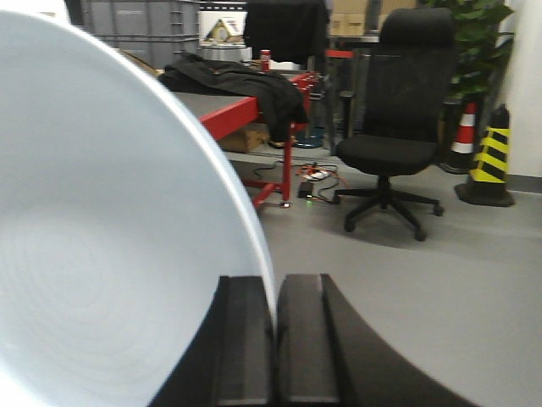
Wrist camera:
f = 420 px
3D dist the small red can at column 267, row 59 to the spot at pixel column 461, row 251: 1.50 meters
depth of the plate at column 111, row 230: 0.15 meters
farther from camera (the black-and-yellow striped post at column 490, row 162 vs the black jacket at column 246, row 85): The black-and-yellow striped post
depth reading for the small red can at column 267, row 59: 2.49 meters
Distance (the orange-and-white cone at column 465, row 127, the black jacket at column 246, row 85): 1.81 meters
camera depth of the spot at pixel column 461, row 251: 2.13 meters
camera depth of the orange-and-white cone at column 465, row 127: 3.00 meters
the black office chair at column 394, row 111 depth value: 2.40 meters
